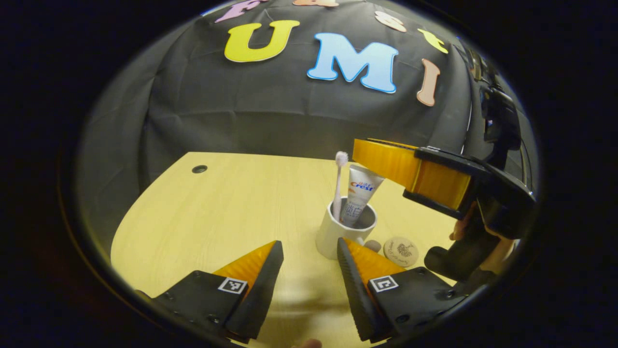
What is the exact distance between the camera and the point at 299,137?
2.150ft

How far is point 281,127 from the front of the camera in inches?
24.63

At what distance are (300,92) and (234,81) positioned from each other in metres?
0.292

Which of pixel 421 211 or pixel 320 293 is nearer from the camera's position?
pixel 320 293

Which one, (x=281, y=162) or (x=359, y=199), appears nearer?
(x=359, y=199)

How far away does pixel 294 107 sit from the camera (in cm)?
58.1

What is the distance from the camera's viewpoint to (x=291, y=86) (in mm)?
529

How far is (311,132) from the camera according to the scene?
2.126 feet

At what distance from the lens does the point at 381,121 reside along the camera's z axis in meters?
0.636

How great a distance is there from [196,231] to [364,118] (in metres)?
0.765

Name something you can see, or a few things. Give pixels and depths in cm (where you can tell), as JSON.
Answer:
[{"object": "cup", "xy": [338, 234]}, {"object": "toothbrush", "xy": [337, 202]}, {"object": "coaster", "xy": [400, 252], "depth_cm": 29.2}, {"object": "toothpaste", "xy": [360, 196], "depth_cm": 22.1}]

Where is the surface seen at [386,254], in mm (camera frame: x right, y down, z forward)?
(180, 202, 284)

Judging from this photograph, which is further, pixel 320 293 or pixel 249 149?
pixel 249 149

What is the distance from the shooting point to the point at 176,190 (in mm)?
339

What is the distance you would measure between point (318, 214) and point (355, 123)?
49.7 centimetres

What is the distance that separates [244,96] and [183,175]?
42.7 cm

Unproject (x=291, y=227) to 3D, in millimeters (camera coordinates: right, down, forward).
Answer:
(-40, 127, 332)

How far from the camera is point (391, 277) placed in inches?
2.54
